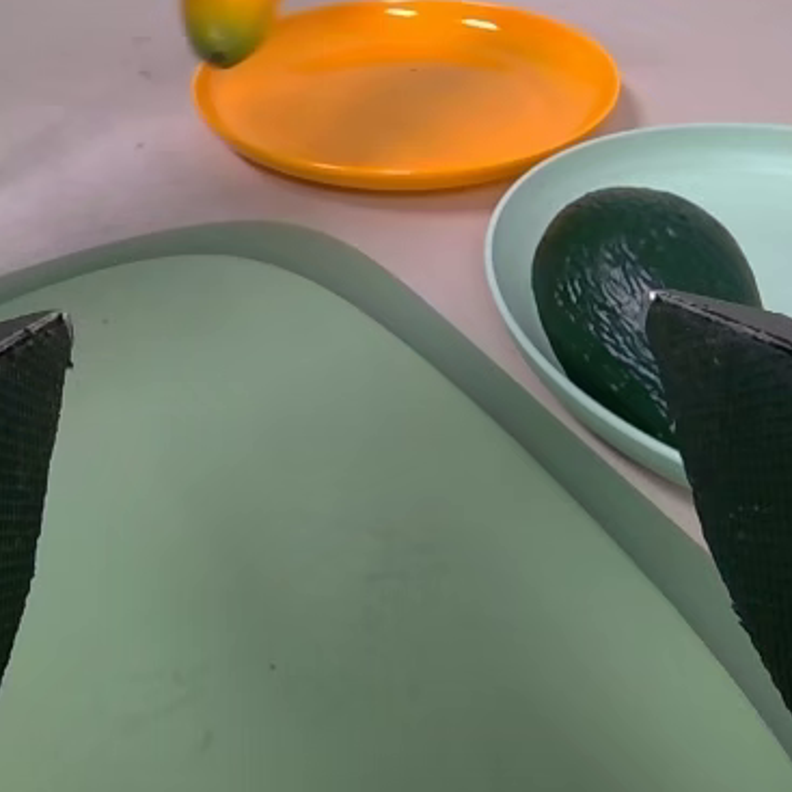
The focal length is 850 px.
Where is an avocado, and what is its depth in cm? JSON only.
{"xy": [626, 244], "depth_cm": 23.4}
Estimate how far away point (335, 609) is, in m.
0.207
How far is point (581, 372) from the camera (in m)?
0.235
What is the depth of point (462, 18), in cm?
46.4
